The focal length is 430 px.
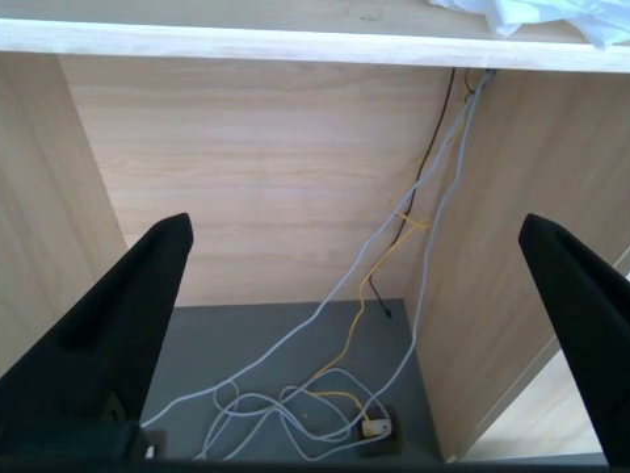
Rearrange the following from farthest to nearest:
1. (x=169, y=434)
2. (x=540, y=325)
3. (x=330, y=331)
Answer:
(x=330, y=331) > (x=169, y=434) > (x=540, y=325)

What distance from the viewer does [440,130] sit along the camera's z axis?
90.9 cm

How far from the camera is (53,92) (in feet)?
2.480

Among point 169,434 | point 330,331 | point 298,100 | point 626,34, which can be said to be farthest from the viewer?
point 330,331

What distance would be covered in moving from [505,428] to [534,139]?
20.88 inches

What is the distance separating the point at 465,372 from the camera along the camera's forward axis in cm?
91.7

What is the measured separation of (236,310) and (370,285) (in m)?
0.381

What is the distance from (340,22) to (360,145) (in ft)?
2.193

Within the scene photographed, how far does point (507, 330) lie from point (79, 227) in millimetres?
779

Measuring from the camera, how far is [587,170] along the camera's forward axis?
1.852 feet

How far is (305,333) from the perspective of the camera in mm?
1216

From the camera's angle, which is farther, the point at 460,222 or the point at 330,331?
the point at 330,331

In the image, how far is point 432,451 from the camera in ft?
3.445

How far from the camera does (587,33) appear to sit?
27.2 centimetres

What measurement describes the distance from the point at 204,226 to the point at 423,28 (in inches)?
33.85

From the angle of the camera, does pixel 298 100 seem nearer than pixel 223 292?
Yes

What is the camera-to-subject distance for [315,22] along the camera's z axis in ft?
0.892

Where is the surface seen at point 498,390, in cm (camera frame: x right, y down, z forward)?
(32.7, 27.8, 78.7)

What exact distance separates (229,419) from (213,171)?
0.585 meters

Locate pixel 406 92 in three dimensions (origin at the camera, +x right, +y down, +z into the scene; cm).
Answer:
(17.3, -26.9, 85.6)

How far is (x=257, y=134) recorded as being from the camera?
901mm

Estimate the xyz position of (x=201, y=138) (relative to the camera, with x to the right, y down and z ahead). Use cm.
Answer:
(-22.4, -18.9, 89.8)

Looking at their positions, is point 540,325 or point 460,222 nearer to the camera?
point 540,325
